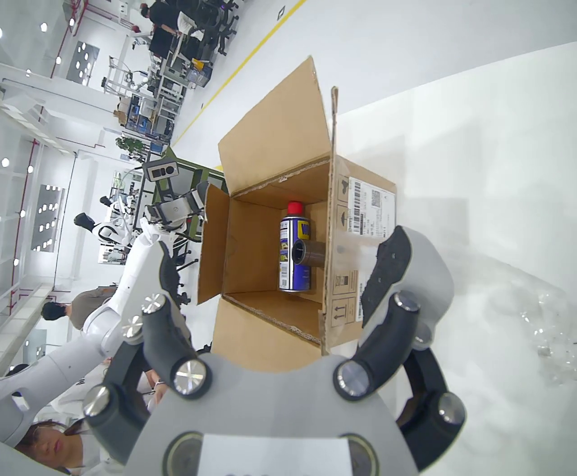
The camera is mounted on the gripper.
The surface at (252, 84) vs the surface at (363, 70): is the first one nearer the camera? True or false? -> false
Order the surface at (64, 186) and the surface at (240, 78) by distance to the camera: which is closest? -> Comparing how far the surface at (64, 186) and the surface at (240, 78) are from the camera, the nearer is the surface at (240, 78).
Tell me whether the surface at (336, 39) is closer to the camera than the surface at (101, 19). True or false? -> true
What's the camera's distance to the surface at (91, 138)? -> The surface at (91, 138) has a depth from the camera of 5.5 m.
